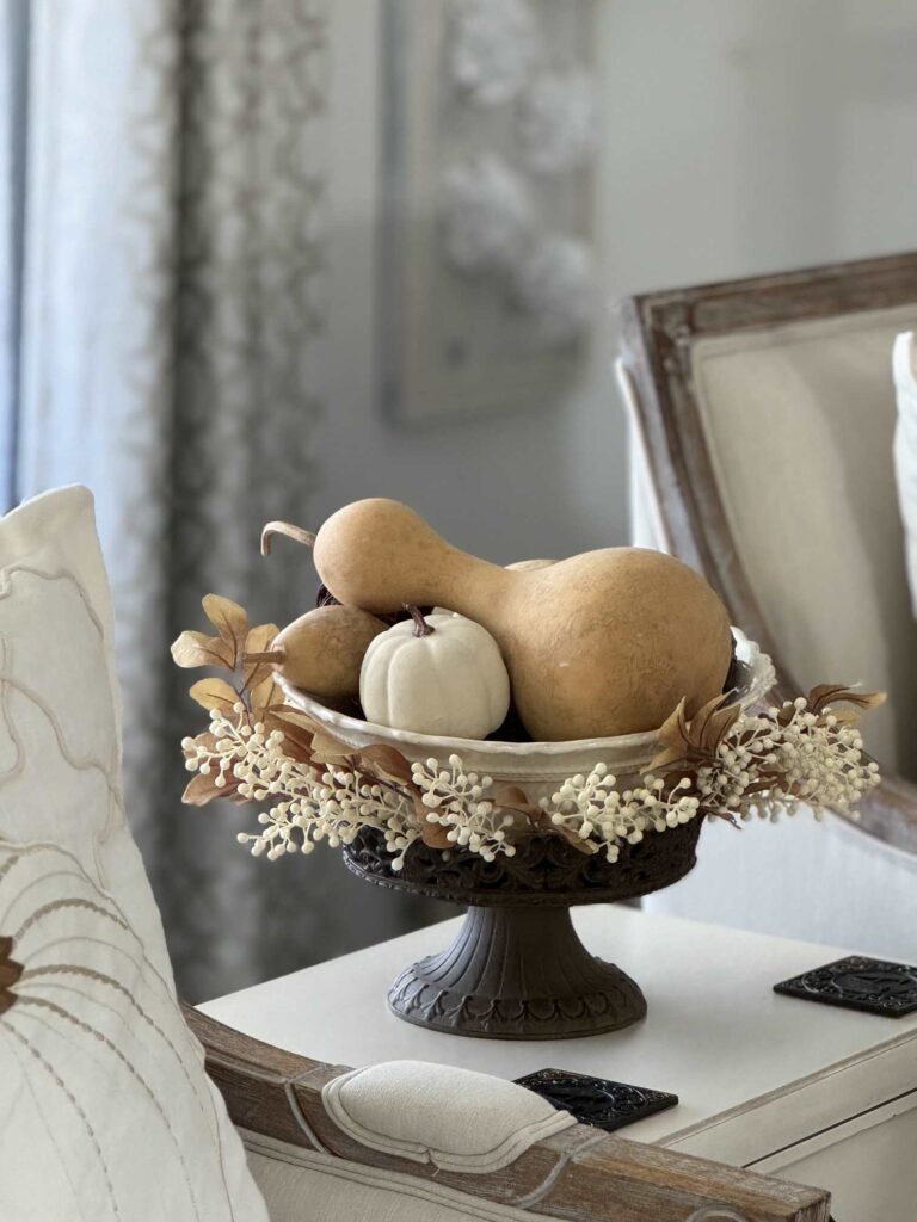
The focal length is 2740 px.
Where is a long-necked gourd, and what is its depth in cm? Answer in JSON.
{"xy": [549, 619], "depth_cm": 187.5}
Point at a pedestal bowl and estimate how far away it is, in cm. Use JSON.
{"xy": [528, 886], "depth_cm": 188.1}
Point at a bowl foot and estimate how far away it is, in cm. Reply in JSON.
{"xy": [516, 980], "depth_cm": 197.7}
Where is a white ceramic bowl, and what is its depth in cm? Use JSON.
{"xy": [531, 757], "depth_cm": 185.1}
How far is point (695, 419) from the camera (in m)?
2.46
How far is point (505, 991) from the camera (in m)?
1.98
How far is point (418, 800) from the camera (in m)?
1.85
